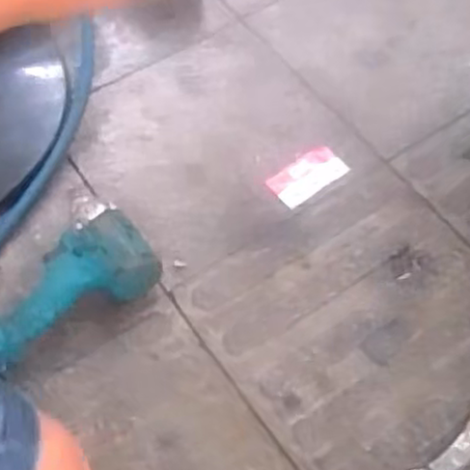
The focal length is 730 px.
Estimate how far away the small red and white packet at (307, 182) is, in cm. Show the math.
Opposite edges: (276, 199), (338, 155)
Actual span ~ 8.8 cm
Apparent span = sqrt((338 - 276)**2 + (199 - 155)**2) = 76 px
Distance from the camera = focal length * actual span / apparent span = 730 * 8.8 / 76 = 84.5 cm
